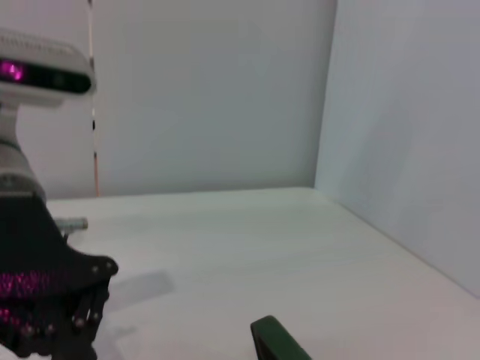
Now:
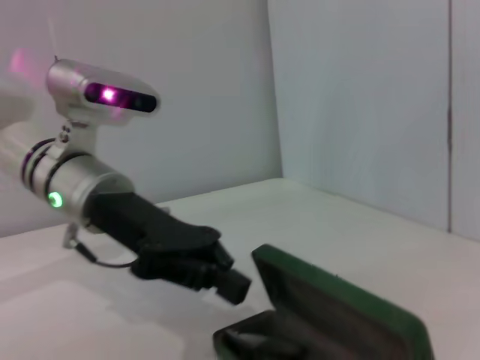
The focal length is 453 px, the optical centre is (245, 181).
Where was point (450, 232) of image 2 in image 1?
out of view
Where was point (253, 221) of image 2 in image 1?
[271, 241]
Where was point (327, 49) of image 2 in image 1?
[394, 61]
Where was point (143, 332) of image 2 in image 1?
out of view
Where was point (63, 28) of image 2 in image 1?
out of view
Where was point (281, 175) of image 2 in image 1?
[312, 185]
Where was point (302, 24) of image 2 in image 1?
[371, 26]
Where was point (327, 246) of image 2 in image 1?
[349, 296]
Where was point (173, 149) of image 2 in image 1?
[200, 139]
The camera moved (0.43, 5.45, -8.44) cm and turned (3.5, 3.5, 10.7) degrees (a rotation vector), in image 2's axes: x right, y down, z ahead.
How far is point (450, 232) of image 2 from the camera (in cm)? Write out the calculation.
In image 1: out of view, so can't triangulate
Depth ≈ 58.9 cm
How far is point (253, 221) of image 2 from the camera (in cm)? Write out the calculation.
In image 1: (271, 241)
Lens distortion: small
With the camera's turn undone = (271, 241) rotated by (-3.5, -3.5, -10.7) degrees = (257, 266)
Parallax in y = 266 − 221 = 45 px
Pixels from centre = 266 − 181 = 85 px
Depth = (focal length × move down − pixels from centre × move ahead) ÷ parallax = (453 × 5.45 − 85 × (-8.44)) ÷ 45 = (2468.85 − (-717.4)) ÷ 45 = 3186.25 ÷ 45 = 70.8 cm
